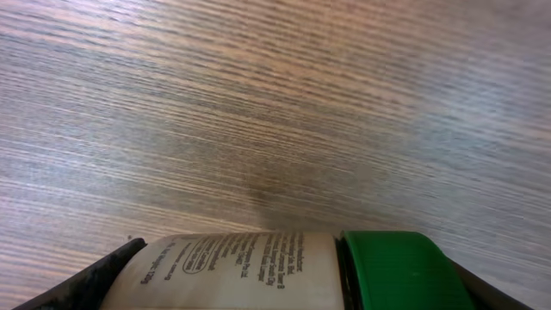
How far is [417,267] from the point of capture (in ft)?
0.213

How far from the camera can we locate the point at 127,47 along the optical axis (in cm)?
12.8

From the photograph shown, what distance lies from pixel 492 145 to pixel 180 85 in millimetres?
164

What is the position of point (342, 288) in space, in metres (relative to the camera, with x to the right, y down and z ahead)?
(0.015, 0.029, 0.062)

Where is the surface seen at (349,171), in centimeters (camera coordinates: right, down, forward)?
(3.9, 0.9, 15.3)

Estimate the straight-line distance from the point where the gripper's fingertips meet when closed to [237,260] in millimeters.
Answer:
29

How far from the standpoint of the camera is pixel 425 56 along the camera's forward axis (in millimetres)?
129

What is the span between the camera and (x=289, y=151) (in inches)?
5.84

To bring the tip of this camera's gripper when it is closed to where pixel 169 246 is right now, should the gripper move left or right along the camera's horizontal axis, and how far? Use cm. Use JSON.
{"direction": "left", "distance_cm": 2.8}

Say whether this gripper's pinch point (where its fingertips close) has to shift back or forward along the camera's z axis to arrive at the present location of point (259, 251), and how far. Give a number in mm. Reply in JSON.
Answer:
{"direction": "back", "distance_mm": 24}

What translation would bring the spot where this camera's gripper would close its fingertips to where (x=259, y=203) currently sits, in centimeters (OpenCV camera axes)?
(-0.9, -0.6, 6.6)

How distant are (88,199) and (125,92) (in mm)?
70

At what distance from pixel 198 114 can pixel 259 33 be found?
0.162ft

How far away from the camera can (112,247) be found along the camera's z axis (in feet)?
0.572

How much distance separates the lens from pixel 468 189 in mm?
157

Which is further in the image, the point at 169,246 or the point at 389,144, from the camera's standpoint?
the point at 389,144

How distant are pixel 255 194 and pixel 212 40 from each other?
8.2cm

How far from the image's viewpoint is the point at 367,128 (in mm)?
143

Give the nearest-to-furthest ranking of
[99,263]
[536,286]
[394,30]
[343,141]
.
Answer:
1. [99,263]
2. [394,30]
3. [343,141]
4. [536,286]

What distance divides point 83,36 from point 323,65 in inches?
4.36

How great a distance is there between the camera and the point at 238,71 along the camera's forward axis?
132mm

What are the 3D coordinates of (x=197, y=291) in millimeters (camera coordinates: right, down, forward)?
(-18, 30, 61)

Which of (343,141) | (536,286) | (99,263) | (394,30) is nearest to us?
(99,263)

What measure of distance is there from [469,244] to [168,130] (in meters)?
0.190

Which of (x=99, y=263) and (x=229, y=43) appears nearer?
(x=99, y=263)

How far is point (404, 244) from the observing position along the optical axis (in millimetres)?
70

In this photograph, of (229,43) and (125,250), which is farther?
(229,43)
